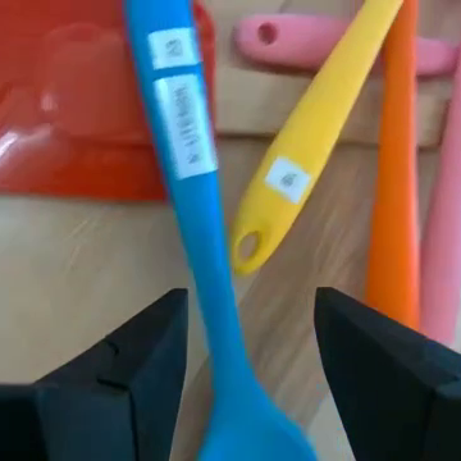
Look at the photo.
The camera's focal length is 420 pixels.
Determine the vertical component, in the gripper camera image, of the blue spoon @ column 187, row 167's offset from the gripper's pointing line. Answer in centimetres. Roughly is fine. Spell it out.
up three centimetres
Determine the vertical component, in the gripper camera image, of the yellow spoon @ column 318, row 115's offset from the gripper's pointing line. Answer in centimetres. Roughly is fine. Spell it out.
up five centimetres
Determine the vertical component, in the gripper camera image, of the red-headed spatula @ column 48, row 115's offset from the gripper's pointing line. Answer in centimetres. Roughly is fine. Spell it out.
up five centimetres
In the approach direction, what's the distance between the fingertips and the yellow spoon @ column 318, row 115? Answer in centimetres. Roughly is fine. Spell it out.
three centimetres
